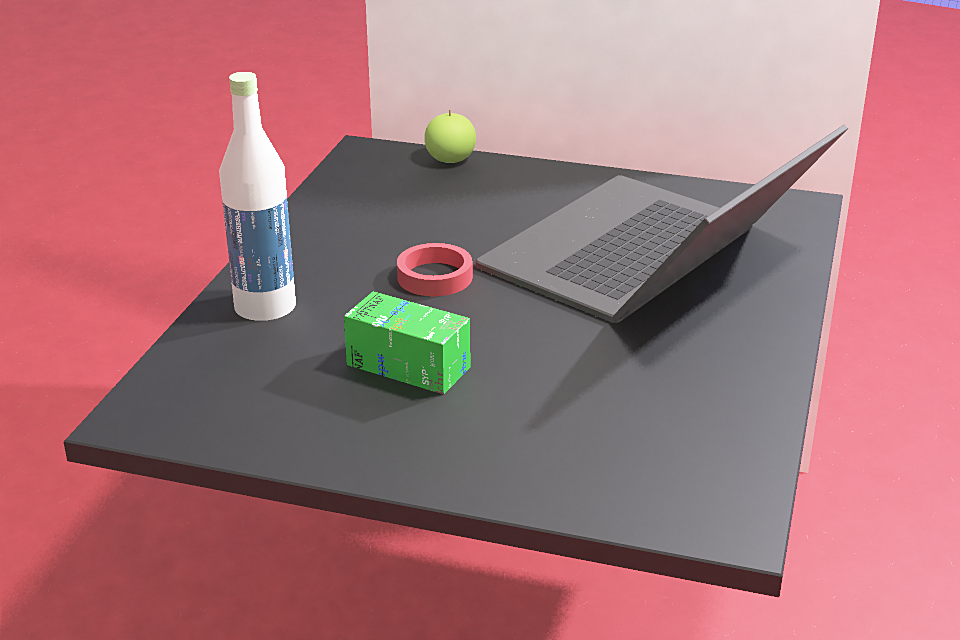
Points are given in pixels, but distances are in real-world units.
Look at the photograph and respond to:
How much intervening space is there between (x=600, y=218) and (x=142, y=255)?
1.507 metres

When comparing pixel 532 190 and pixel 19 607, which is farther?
pixel 19 607

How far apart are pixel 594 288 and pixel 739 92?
53.8cm

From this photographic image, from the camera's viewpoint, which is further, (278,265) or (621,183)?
(621,183)

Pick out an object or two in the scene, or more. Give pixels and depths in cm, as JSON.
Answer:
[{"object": "laptop", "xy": [633, 240], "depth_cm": 183.8}]

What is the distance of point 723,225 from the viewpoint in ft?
5.380

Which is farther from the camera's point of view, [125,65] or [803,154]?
[125,65]

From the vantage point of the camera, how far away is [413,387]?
1567mm

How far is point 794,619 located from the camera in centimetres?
210.4

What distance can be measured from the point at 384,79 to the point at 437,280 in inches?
25.14

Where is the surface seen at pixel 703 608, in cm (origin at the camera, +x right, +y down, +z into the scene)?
(34.3, 44.3, 212.5)

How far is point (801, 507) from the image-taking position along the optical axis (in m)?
2.331

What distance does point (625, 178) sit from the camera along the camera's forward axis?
6.565 feet

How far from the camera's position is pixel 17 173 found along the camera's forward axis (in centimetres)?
345.2

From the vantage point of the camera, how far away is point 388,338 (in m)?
1.554

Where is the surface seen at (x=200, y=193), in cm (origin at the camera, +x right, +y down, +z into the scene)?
(-67.8, -30.7, 335.3)

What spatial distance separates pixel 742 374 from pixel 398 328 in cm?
39.8

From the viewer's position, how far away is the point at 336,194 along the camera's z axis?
78.21 inches
